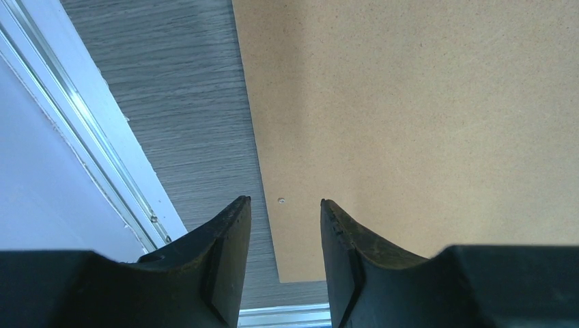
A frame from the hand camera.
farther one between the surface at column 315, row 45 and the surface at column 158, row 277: the surface at column 315, row 45
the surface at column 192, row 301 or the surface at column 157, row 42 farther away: the surface at column 157, row 42
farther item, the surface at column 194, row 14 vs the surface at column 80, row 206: the surface at column 80, row 206
